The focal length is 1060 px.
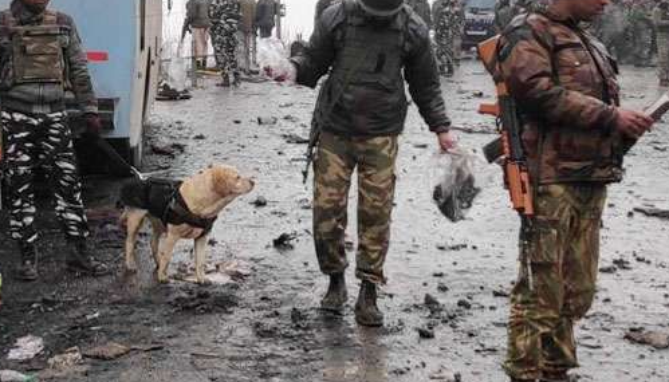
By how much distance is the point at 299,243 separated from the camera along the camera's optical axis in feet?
25.8

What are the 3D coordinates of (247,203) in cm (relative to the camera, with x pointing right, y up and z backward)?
(-77, -11, -935)

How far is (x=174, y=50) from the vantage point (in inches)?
951

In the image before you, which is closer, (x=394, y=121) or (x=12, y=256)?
(x=394, y=121)

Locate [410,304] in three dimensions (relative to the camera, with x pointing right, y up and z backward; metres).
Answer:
(0.45, -0.67, -6.26)

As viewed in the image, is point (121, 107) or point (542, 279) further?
point (121, 107)

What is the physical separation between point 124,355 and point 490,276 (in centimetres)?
275

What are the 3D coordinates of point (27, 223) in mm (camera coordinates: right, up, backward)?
(-1938, -203, -6623)

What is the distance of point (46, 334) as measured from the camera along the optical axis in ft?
18.4

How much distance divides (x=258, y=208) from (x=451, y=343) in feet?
12.7

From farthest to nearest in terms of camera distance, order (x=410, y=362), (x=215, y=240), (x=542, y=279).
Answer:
(x=215, y=240), (x=410, y=362), (x=542, y=279)

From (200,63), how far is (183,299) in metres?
17.3

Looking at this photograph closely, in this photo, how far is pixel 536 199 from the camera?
412cm

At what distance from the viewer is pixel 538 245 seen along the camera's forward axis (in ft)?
13.4

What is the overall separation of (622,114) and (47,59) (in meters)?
3.82

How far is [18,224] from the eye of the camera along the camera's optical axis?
662 cm

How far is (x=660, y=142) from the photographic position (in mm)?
13716

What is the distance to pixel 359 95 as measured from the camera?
18.6 ft

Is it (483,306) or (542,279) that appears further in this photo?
(483,306)

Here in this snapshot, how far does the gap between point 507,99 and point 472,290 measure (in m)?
2.68

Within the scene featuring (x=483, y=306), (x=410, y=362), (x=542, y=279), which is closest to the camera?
(x=542, y=279)

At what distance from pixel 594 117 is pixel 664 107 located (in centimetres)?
44

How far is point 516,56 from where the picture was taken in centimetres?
403
